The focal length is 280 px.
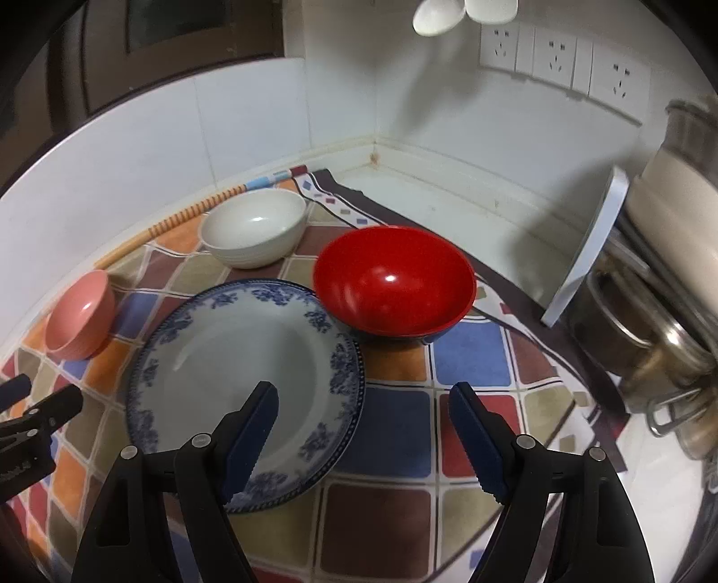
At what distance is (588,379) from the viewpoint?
183mm

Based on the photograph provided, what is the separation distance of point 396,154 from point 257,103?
0.274 metres

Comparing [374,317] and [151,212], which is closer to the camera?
[374,317]

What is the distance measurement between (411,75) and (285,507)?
58.1cm

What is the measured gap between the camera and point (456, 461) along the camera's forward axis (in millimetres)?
158

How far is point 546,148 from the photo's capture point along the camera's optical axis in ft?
0.885

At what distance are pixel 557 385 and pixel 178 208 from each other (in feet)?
1.598

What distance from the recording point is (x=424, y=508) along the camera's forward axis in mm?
138

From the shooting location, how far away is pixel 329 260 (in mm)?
208

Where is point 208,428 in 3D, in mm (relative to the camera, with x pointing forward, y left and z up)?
(168, 115, -89)

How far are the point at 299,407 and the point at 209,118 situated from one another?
0.388 metres

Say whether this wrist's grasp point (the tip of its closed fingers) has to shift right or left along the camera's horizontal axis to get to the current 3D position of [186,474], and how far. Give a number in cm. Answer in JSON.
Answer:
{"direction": "left", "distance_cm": 4.9}

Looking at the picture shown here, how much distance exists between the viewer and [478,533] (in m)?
0.121

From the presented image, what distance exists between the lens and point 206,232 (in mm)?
265

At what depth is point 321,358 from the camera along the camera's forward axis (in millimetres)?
207

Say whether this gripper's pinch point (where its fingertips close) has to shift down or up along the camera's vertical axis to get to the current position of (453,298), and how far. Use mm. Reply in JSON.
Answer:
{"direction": "up", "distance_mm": 44}

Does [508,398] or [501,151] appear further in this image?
[501,151]

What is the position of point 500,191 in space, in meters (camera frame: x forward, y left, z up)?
(0.359, -0.209, 0.179)

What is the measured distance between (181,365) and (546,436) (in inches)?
12.14

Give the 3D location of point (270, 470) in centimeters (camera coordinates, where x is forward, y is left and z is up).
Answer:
(14.8, 6.0, -10.4)

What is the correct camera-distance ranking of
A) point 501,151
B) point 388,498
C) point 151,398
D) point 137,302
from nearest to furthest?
point 388,498
point 151,398
point 137,302
point 501,151

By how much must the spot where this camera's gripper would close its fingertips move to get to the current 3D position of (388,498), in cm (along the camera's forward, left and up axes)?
(1.5, -1.4, -8.3)

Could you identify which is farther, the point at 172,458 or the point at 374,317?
the point at 374,317

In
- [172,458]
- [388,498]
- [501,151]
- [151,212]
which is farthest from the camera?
[501,151]

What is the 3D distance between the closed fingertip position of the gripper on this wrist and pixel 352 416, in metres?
0.054

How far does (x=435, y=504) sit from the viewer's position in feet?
0.455

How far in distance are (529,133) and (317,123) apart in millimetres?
341
